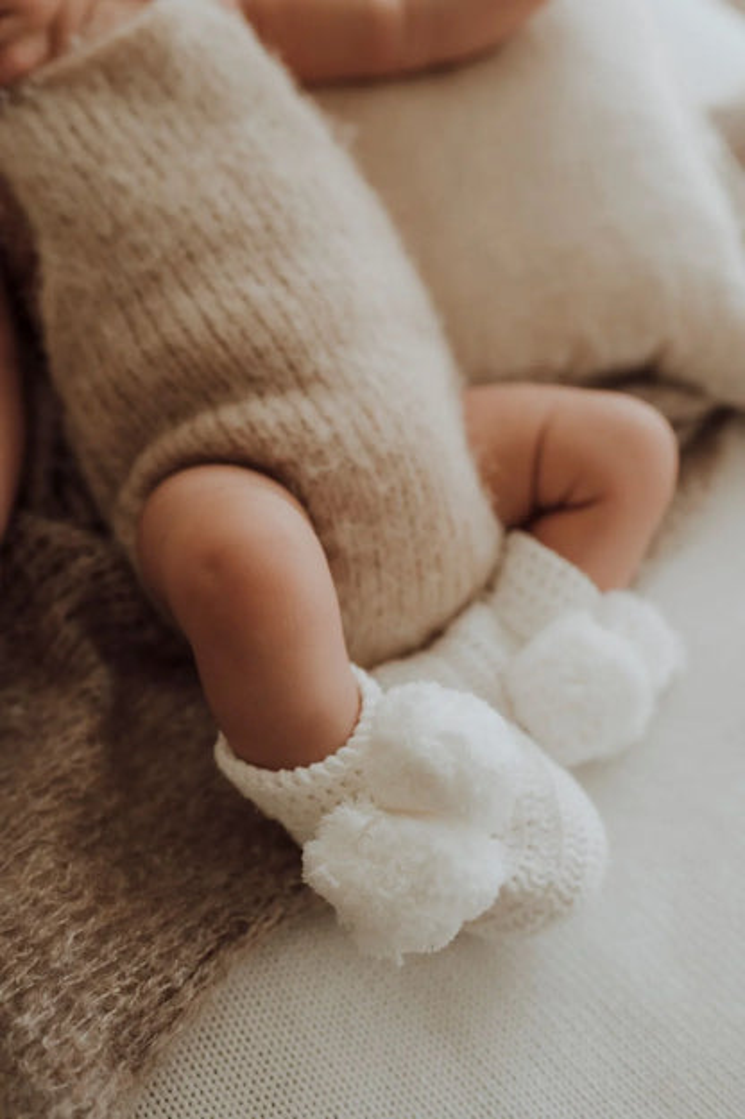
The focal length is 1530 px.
depth at the fluffy pom pom located at (402, 878) - 33.4 cm
farther from lens, pixel (147, 955) or pixel (479, 244) - pixel (479, 244)
lens-to-pixel (323, 231) distance - 39.8 cm
